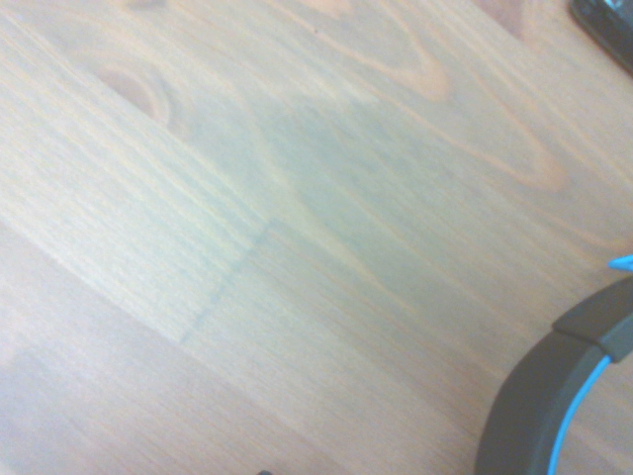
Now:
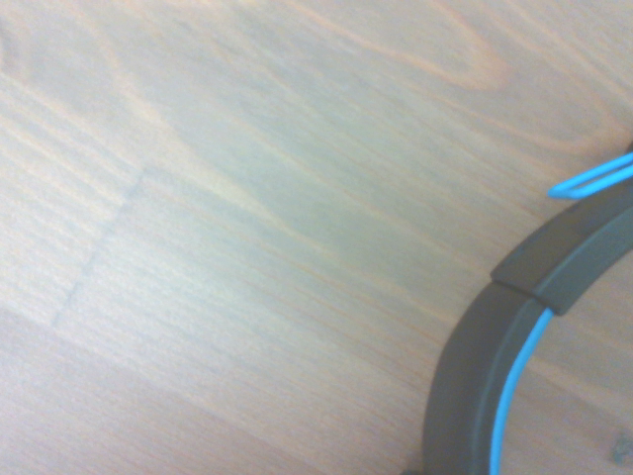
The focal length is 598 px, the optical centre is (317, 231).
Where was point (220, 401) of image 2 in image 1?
[309, 425]
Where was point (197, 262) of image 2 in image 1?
[303, 304]
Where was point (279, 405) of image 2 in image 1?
[358, 435]
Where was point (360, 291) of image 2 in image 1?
[434, 344]
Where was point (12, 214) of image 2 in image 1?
[160, 246]
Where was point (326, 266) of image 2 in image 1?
[408, 320]
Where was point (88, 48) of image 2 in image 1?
[238, 120]
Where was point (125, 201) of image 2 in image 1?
[251, 246]
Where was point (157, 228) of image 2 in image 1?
[274, 271]
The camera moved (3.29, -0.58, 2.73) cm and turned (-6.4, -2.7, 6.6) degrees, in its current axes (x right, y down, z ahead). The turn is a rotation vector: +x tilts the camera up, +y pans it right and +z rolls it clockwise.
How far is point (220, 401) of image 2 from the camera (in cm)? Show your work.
In image 1: (309, 425)
Lens distortion: small
Without the rotation = (309, 425) rotated by (6.4, 2.7, -6.6) degrees = (355, 352)
Disparity in x = 355 - 220 = 135 px
Pixels from centre = 355 - 317 = 38 px
Depth = (focal length * move right - pixels from centre * move ahead) / disparity = (598 * 3.29 - 38 * 2.73) / 135 = (1967.42 - 103.74) / 135 = 1863.68 / 135 = 13.8 cm
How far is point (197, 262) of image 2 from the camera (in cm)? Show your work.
In image 1: (303, 304)
Lens distortion: small
Without the rotation = (303, 304) rotated by (6.4, 2.7, -6.6) degrees = (336, 236)
Disparity in x = 336 - 197 = 139 px
Pixels from centre = 336 - 317 = 19 px
Depth = (focal length * move right - pixels from centre * move ahead) / disparity = (598 * 3.29 - 19 * 2.73) / 139 = (1967.42 - 51.87) / 139 = 1915.55 / 139 = 13.8 cm
